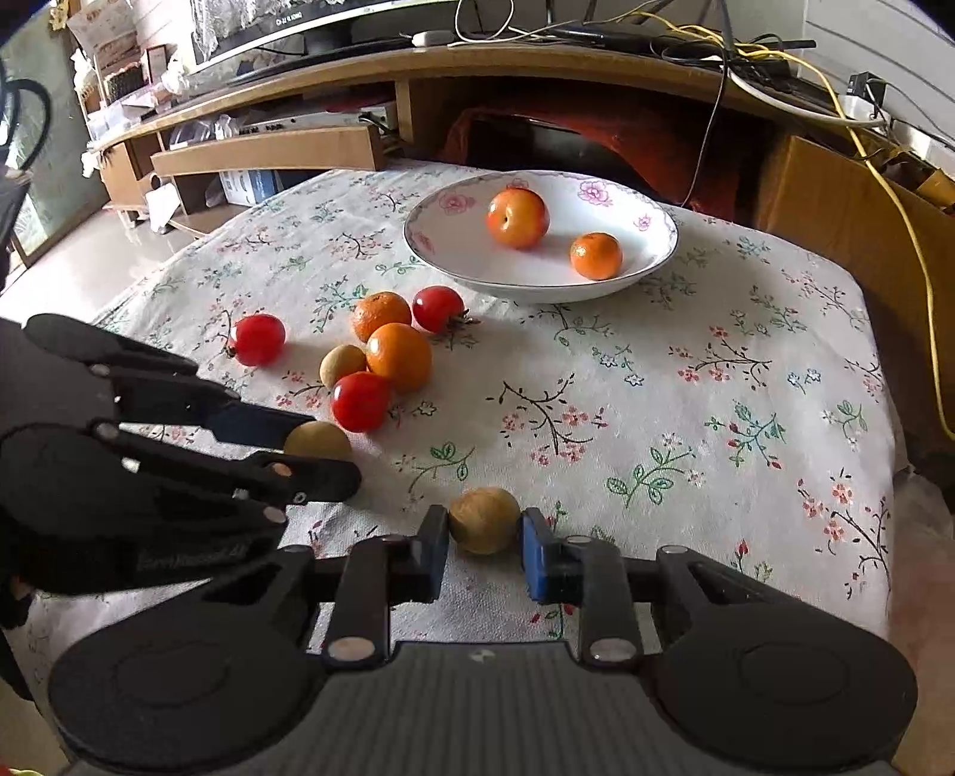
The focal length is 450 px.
breadth of the small orange at x=399, y=351 (m):
0.035
